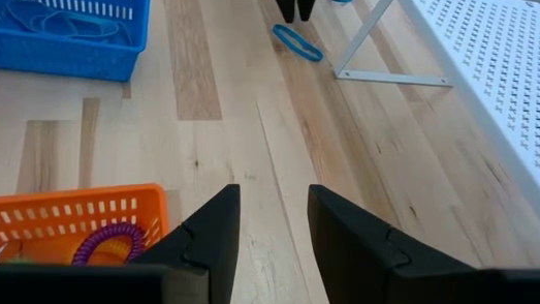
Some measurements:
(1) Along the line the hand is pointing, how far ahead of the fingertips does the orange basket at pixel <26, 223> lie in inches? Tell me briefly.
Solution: About 3.5 inches along the axis.
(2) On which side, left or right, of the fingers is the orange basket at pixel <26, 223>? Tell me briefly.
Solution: Left!
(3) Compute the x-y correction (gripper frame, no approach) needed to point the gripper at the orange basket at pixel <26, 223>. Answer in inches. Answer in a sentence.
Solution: Move the gripper 6.0 inches left and 2.9 inches down.
